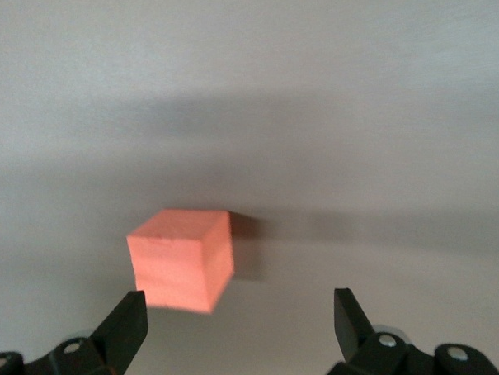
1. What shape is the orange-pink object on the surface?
It is shaped like a cube.
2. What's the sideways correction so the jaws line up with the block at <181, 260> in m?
Approximately 0.043 meters to the left.
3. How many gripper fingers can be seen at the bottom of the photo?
Two fingers
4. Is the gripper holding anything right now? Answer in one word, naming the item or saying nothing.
Nothing
